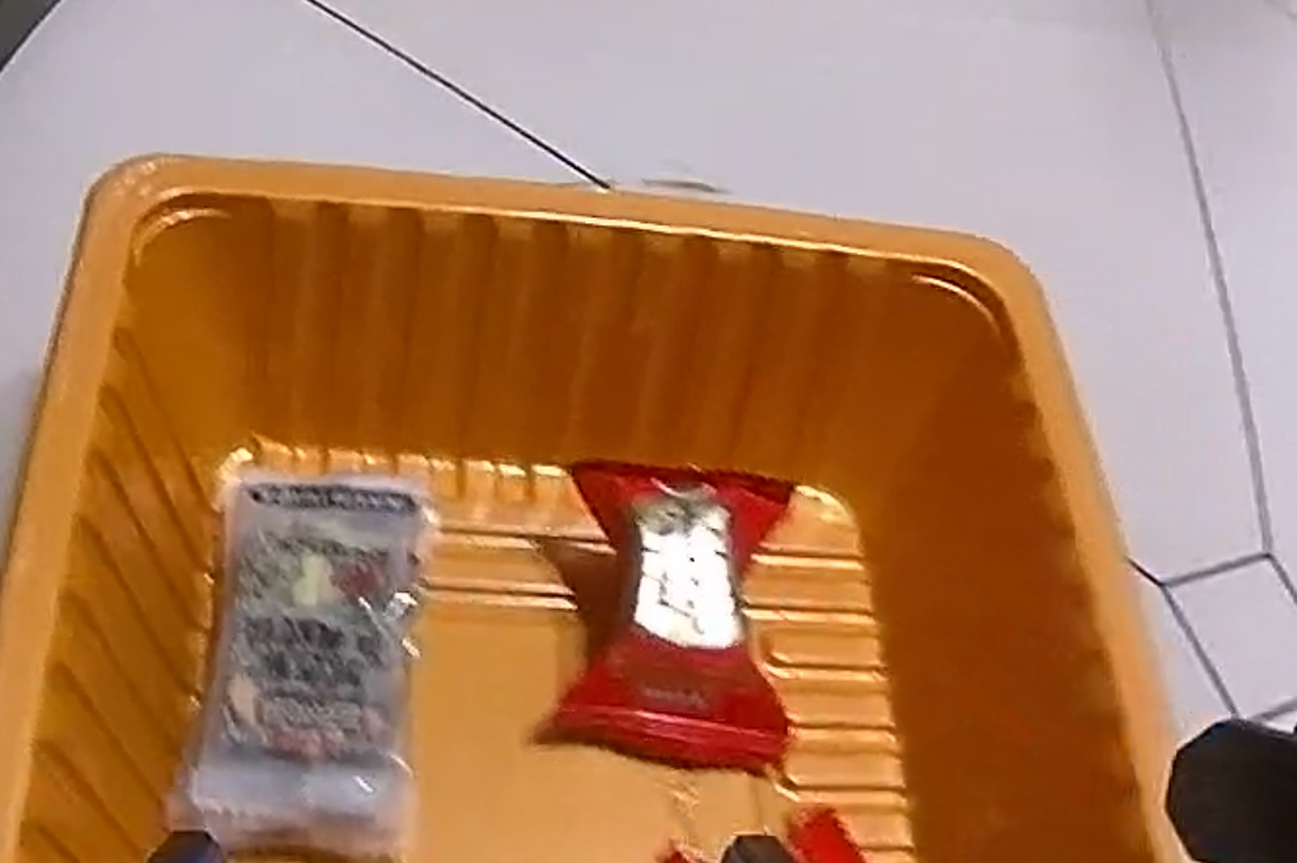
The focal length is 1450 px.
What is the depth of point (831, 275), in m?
0.32
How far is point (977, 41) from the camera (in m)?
0.51
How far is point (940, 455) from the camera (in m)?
0.33
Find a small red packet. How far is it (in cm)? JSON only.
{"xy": [671, 689], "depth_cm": 30.1}
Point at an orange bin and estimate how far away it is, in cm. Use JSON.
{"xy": [304, 319], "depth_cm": 32.5}
